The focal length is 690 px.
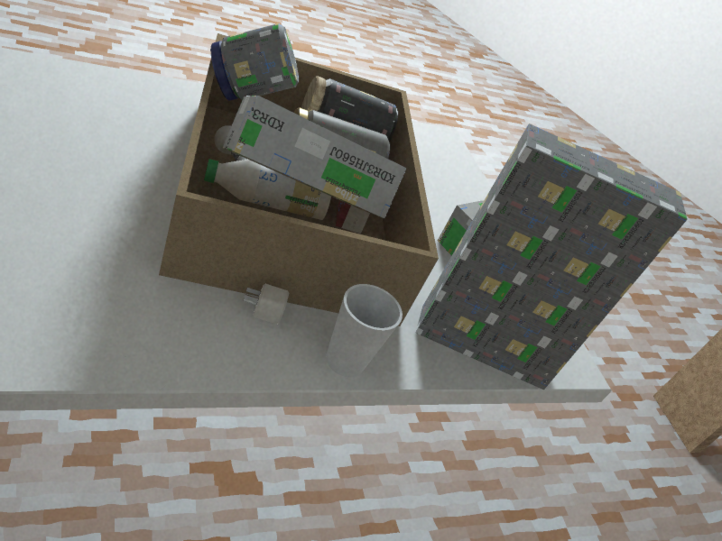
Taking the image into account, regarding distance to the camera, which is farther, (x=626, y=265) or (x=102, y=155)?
(x=102, y=155)

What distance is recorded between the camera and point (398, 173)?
864mm

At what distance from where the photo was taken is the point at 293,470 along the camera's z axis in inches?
64.10

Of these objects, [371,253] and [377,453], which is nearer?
[371,253]

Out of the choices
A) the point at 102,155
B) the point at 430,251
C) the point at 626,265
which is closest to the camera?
the point at 626,265

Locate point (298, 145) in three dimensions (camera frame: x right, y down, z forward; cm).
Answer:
(-7.4, -14.7, 81.0)

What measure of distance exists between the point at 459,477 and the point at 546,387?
3.204 feet

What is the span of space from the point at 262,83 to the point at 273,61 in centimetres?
3.4

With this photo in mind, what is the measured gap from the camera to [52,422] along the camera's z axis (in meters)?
1.509

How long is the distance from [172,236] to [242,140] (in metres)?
0.135

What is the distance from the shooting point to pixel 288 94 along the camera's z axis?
3.524ft

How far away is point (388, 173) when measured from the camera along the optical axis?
859 millimetres

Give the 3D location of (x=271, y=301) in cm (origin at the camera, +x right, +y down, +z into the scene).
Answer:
(-10.1, 3.5, 77.7)

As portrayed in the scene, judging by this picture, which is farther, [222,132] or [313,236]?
[222,132]

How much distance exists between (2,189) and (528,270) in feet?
2.022

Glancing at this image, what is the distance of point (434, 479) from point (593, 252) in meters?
1.147

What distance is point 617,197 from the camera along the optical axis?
0.699 m

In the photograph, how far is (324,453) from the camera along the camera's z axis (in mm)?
1690

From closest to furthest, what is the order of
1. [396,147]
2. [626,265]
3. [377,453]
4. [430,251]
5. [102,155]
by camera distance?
1. [626,265]
2. [430,251]
3. [102,155]
4. [396,147]
5. [377,453]

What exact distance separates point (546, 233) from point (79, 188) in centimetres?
56.2

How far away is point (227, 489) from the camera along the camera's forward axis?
1.537 meters

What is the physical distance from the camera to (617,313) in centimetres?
257.9

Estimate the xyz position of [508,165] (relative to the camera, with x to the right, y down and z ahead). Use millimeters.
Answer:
(159, -113, 741)
